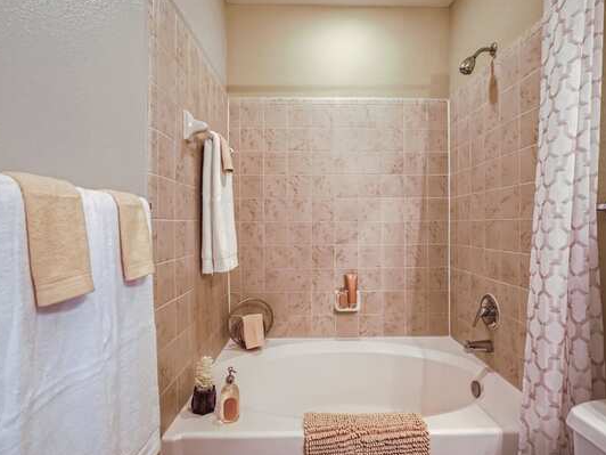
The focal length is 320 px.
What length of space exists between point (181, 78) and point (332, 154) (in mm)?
1048

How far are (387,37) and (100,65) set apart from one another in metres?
1.88

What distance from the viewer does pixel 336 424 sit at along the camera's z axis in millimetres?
1174

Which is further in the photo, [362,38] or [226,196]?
[362,38]

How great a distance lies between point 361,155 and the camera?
215 cm

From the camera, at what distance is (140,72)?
1.10m

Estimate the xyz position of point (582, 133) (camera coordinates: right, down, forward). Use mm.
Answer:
(887, -296, 968)

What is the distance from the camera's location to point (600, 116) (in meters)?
1.01

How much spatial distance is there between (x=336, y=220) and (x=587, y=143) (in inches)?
54.7

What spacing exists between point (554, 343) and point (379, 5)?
222 centimetres

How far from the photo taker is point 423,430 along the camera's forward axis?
1.14m

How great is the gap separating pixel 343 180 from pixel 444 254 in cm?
86

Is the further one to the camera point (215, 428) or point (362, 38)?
point (362, 38)

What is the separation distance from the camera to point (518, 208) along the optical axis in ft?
4.57

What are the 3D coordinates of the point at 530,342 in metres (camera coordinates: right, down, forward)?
(0.80, 0.40, 1.07)

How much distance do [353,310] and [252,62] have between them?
182 cm

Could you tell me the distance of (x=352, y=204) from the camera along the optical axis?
7.07 ft

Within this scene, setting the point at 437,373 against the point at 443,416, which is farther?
the point at 437,373

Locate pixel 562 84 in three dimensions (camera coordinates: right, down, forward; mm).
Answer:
(832, -456, 984)

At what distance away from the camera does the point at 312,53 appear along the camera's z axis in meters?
2.18

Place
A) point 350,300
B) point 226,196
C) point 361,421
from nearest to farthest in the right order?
point 361,421 → point 226,196 → point 350,300

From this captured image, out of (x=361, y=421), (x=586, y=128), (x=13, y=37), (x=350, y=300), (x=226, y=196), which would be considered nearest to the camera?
(x=13, y=37)

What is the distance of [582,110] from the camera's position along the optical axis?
0.97 m
